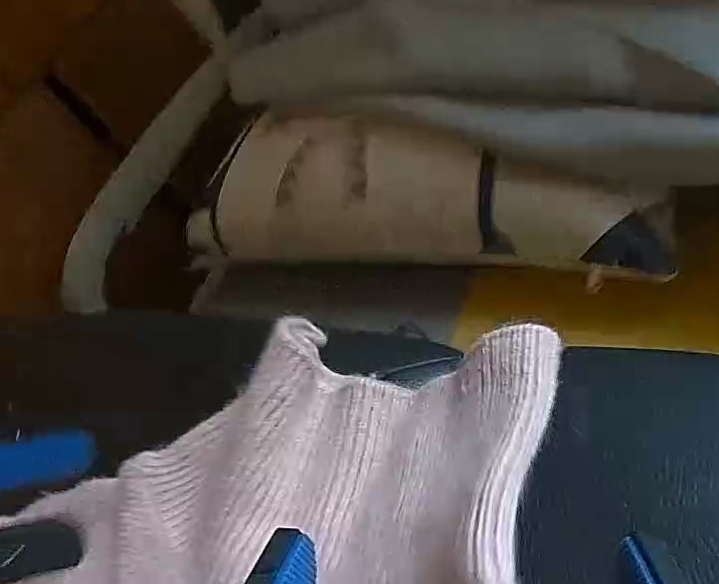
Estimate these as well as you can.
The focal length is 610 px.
Now determine: the beige cushion located at x=413, y=197 or point x=66, y=1, which is farther from the camera?
=> point x=66, y=1
How far does the camera sit from point x=593, y=217? Spell it out.
=> forty-two centimetres
quick check: point x=588, y=91 or point x=44, y=32 closer to cam?
=> point x=588, y=91
Quick one: depth of point x=295, y=406? Spell it out.
=> twenty-two centimetres
Compute the depth of point x=572, y=136 in camera coordinates. Spell it out.
=> forty-one centimetres
Tell me the distance between point x=645, y=243 and point x=593, y=217. Spell it out.
=> four centimetres
What distance is point x=645, y=243 from the camera at? Spell it out.
=> forty centimetres
